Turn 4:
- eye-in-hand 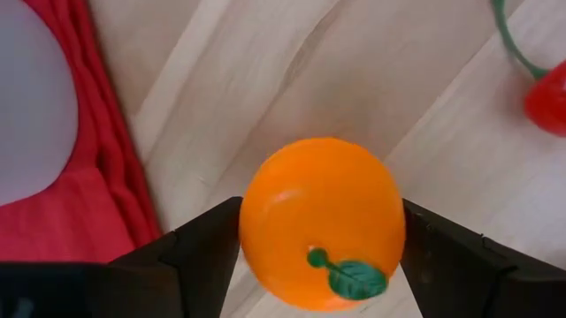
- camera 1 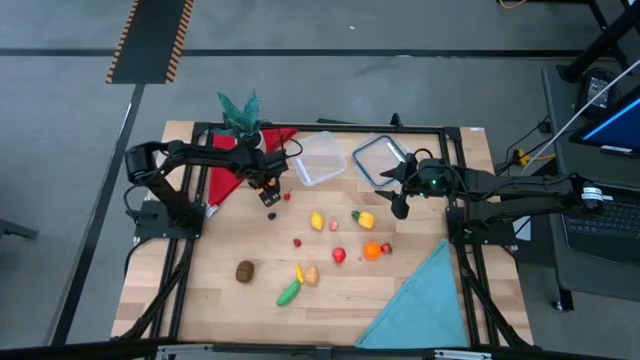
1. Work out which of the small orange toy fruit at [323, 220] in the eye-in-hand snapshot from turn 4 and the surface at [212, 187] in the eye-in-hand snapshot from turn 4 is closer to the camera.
the small orange toy fruit at [323, 220] in the eye-in-hand snapshot from turn 4
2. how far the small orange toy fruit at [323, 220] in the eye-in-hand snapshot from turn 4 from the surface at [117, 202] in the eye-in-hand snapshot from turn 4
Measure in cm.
The distance is about 9.4 cm.
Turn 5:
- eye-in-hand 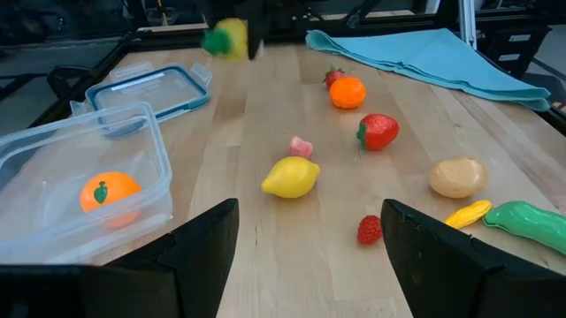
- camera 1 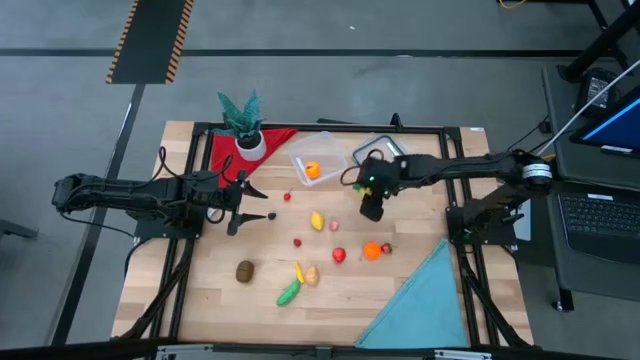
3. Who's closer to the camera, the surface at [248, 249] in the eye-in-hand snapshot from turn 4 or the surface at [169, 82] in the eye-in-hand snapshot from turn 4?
I'd say the surface at [248, 249] in the eye-in-hand snapshot from turn 4.
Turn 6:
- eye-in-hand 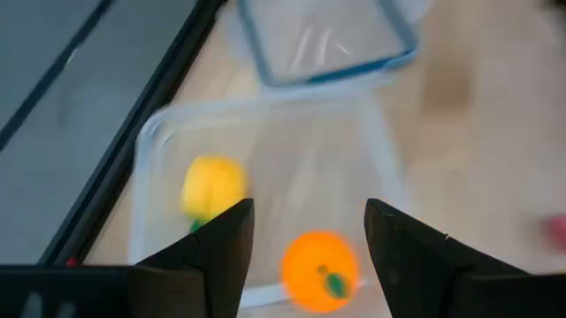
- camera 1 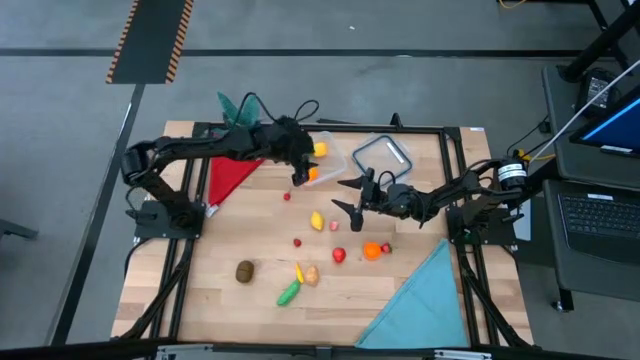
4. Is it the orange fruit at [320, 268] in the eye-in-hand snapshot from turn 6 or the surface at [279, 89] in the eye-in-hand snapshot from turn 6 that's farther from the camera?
My answer is the surface at [279, 89] in the eye-in-hand snapshot from turn 6.
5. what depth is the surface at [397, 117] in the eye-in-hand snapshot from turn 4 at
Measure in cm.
10.6 cm or so.
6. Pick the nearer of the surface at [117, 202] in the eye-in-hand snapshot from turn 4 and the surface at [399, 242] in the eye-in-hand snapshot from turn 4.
The surface at [399, 242] in the eye-in-hand snapshot from turn 4 is nearer.
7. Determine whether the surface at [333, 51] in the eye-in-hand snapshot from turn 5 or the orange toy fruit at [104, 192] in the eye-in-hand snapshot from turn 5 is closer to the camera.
The orange toy fruit at [104, 192] in the eye-in-hand snapshot from turn 5 is the nearer one.
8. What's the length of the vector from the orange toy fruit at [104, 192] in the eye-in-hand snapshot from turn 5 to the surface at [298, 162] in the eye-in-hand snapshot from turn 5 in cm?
About 18.5 cm apart.
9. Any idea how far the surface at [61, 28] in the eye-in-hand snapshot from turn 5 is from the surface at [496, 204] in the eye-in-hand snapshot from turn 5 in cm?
Estimated: 409.0 cm.
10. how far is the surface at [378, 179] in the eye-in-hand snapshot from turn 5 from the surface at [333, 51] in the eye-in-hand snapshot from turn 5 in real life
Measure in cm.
Looks like 36.1 cm.
